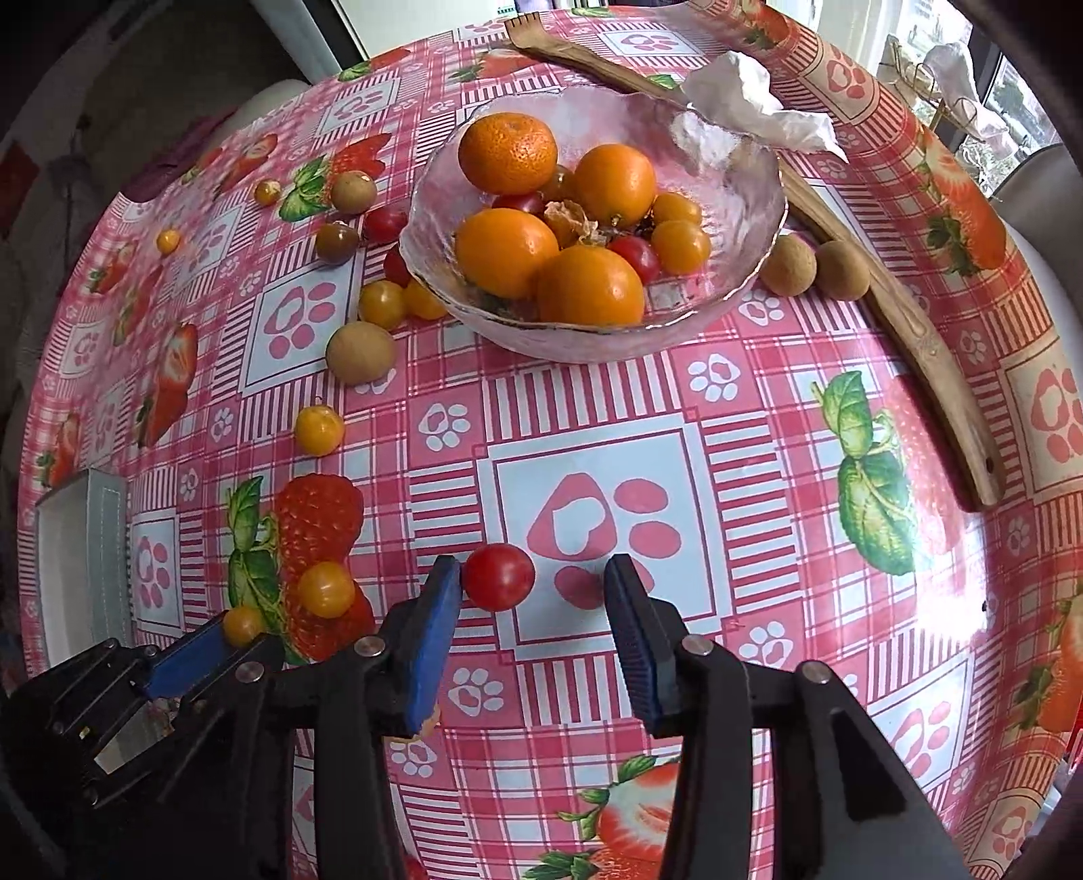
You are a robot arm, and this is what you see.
(1) Mirror this picture across its vertical midline: is the strawberry-print cloth at (712, 459) now right or left of centre?
Solution: Left.
(2) Hit the strawberry-print cloth at (712, 459) sideways toward the nearest side edge of the frame. Which way is that, right or left?
Solution: Right.
